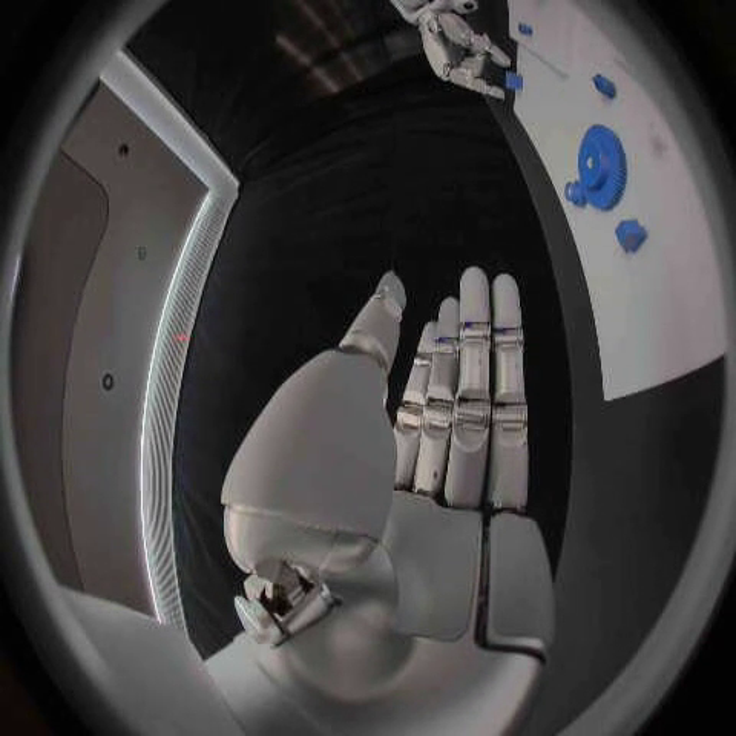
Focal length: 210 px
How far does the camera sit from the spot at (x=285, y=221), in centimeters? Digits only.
96.8
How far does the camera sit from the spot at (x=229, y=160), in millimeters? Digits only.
1198
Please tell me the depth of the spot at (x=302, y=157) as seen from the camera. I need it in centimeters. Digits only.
114.2
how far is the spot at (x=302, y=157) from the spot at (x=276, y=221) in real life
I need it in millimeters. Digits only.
541
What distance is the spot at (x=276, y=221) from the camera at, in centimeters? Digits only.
100.3
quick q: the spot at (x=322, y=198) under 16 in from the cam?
nope
